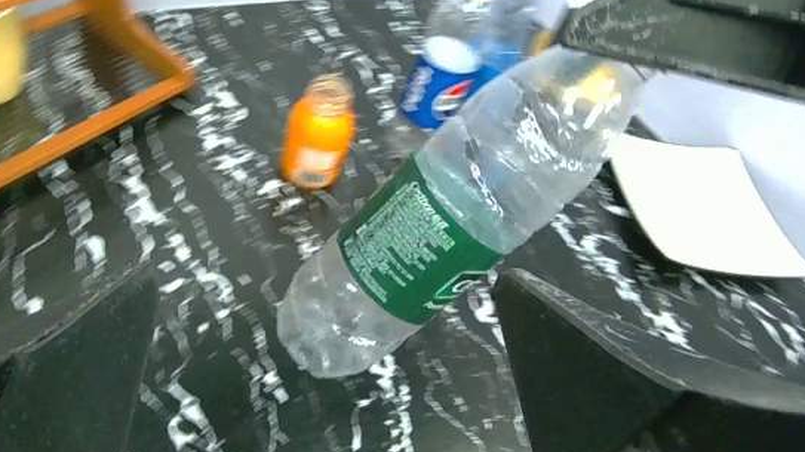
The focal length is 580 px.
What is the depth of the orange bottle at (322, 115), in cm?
59.5
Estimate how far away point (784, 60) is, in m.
0.194
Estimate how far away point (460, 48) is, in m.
0.556
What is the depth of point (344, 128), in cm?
55.9
